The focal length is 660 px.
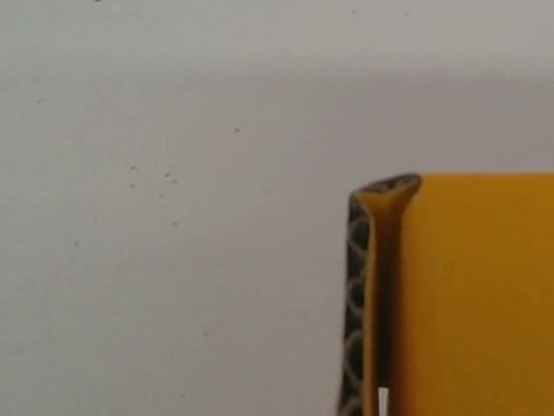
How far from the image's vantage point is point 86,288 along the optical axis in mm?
185

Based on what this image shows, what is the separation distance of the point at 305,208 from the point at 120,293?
0.060 metres

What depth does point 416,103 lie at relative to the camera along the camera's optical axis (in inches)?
9.09

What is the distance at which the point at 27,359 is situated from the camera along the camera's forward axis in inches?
6.85

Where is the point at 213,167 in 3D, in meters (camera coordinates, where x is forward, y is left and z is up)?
(0.208, 0.019, 0.012)

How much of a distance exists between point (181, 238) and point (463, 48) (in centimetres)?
13.0

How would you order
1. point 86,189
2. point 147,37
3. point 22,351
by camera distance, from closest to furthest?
1. point 22,351
2. point 86,189
3. point 147,37

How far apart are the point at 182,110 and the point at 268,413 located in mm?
99

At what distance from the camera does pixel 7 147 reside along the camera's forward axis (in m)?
0.202

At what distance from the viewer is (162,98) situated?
217mm

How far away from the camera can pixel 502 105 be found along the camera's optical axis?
23.6 cm

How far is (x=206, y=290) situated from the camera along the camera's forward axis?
189 millimetres

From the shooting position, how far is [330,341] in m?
0.186

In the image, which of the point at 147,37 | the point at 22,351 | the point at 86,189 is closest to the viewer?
the point at 22,351

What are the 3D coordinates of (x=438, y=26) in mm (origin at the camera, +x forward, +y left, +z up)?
(250, -62, 69)

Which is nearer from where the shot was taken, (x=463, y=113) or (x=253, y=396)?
(x=253, y=396)

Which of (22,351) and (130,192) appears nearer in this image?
(22,351)

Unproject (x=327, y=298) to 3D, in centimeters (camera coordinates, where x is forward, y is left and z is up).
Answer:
(19.2, -1.5, -2.7)

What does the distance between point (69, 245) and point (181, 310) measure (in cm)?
3.6

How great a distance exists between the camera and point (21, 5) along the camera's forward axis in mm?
227

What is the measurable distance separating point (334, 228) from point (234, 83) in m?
0.060

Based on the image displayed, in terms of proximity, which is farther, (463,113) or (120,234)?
(463,113)

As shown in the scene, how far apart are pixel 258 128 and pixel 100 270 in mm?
67
